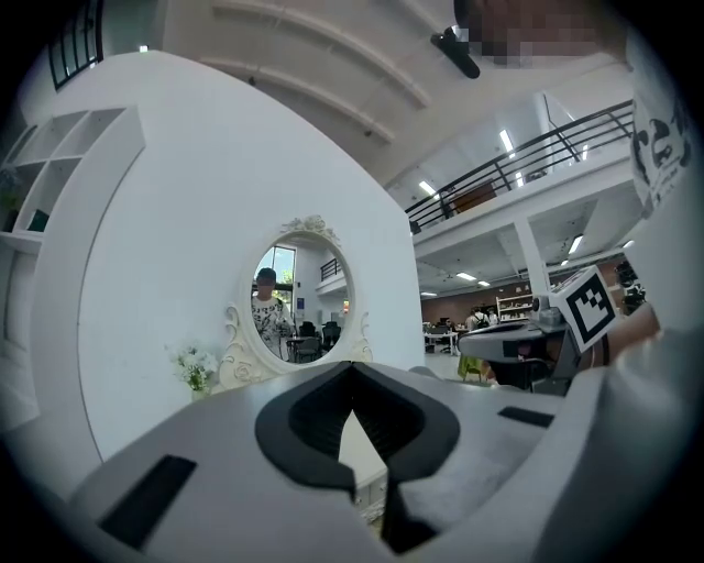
Compute the depth of the surface at (x=255, y=276) in camera coordinates. (Unit: feet) Number only. 1.9
Work out how far the surface at (x=438, y=305) is from the camera's viewpoint. (Unit: feet) Number only. 21.1
So is the surface at (x=410, y=146) further from the camera than 8 feet, would you say? yes
Of the surface at (x=370, y=346) and the surface at (x=411, y=173), which lies nearer to the camera? surface at (x=370, y=346)
Check whether the distance from the camera to the surface at (x=246, y=299) is below 1 foot. no
How far would I have to move to get from the surface at (x=246, y=299) to the surface at (x=428, y=271) in a straight line in feet? Number only. 15.0
